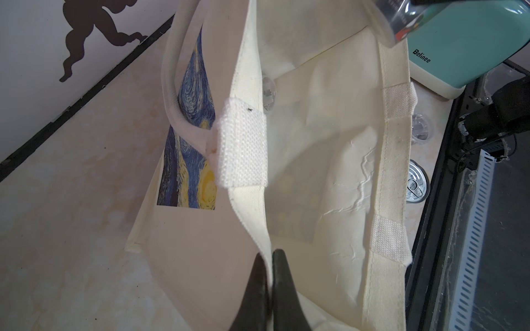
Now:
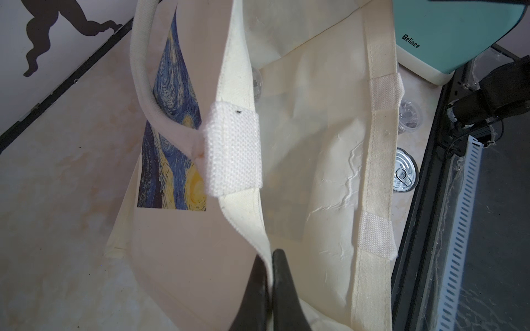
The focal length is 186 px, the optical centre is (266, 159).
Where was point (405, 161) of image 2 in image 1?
[416, 173]
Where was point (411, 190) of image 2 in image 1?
[422, 202]
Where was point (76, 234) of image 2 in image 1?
[98, 229]
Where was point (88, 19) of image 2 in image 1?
[118, 31]
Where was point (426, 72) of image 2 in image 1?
[437, 86]
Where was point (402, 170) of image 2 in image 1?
[413, 181]
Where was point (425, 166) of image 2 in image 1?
[436, 179]
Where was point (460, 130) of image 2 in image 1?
[472, 143]
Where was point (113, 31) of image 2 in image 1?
[139, 42]
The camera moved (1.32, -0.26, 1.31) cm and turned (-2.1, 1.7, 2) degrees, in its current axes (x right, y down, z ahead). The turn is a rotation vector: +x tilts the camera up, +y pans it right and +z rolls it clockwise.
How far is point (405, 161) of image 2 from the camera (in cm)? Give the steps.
In image 1: (416, 173)
Lens distortion: small
Without the rotation = (416, 173) rotated by (2.1, -1.7, -2) degrees = (407, 161)
Parallax in x = 407 − 405 = 2 px, too small to triangulate
Depth by eye ≈ 40.6 cm
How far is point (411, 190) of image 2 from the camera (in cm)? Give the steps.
In image 1: (422, 202)
Lens distortion: small
Without the rotation = (422, 202) rotated by (2.1, -1.7, -2) degrees = (413, 189)
Parallax in x = 413 − 411 = 2 px, too small to triangulate
Depth by eye ≈ 39.5 cm
